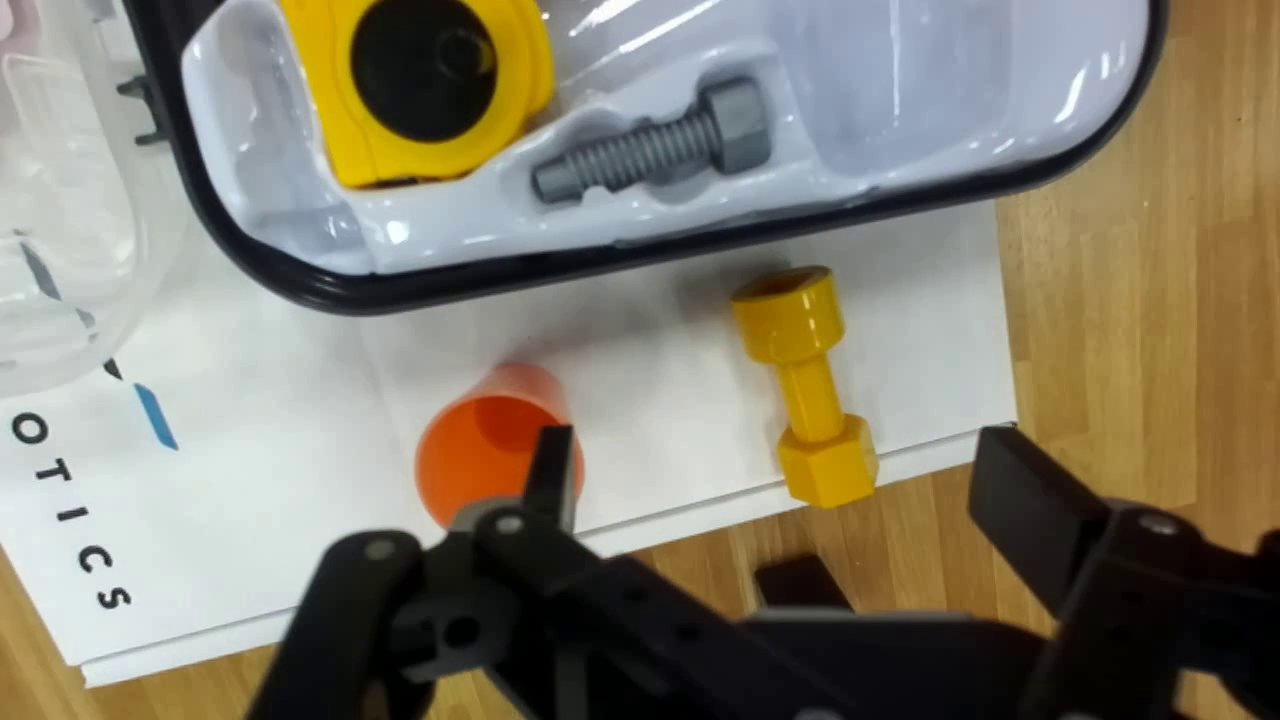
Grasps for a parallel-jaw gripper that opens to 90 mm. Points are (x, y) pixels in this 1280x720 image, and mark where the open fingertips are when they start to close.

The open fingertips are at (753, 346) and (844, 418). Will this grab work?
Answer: No

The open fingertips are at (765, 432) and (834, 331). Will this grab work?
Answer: No

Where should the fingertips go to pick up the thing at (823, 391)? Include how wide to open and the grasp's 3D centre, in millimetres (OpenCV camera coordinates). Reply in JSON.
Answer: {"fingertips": [[741, 402], [858, 363]], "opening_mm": 38, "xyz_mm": [49, 6, 225]}

